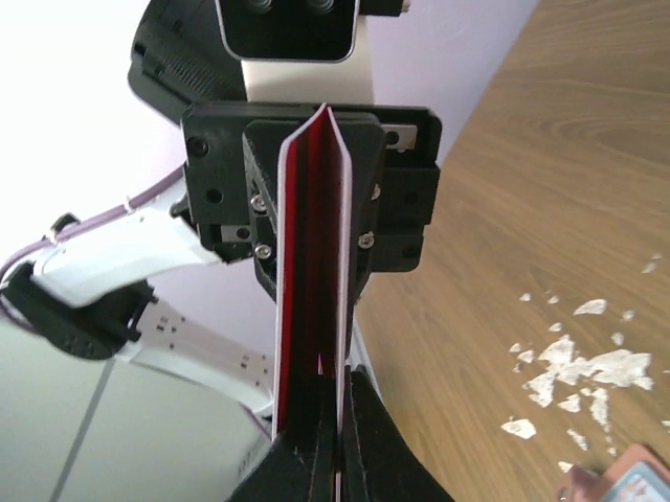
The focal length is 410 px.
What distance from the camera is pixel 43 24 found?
0.587 metres

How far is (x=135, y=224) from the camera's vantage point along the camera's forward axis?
0.301 meters

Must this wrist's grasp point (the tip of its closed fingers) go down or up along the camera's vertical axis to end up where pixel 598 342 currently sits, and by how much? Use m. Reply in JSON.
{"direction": "down", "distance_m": 0.038}

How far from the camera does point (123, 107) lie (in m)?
0.645

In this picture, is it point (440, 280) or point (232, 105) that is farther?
point (440, 280)

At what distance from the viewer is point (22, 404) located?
0.895 m

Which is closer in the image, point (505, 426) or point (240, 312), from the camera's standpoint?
point (505, 426)

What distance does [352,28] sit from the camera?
129 mm

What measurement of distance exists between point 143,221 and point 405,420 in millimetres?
382

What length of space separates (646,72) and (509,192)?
0.564 ft

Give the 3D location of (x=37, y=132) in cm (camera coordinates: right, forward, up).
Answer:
(-47.9, 64.7, 19.3)

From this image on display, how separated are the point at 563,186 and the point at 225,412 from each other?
2.864 ft

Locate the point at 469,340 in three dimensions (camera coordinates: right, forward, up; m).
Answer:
(0.149, 0.457, -0.098)

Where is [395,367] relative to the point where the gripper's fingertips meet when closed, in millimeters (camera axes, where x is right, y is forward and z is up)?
(82, 480, -129)

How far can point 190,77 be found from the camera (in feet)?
0.667

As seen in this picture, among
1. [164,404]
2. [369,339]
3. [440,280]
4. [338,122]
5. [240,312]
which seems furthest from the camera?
[164,404]

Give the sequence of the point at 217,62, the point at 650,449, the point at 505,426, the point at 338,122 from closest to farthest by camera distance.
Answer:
the point at 338,122 < the point at 217,62 < the point at 650,449 < the point at 505,426

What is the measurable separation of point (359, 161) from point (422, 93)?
63.5cm

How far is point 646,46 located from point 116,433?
1182 mm

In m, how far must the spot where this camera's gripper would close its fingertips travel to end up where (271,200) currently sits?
0.057

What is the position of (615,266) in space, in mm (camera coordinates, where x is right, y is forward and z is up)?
(228, 332, -11)

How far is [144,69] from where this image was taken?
207 millimetres

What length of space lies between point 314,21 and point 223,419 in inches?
39.96

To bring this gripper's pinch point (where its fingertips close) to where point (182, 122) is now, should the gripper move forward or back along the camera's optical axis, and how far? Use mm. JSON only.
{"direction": "forward", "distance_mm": 46}

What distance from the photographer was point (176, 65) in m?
0.200

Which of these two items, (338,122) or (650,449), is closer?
(338,122)

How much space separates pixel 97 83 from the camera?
62.7 centimetres
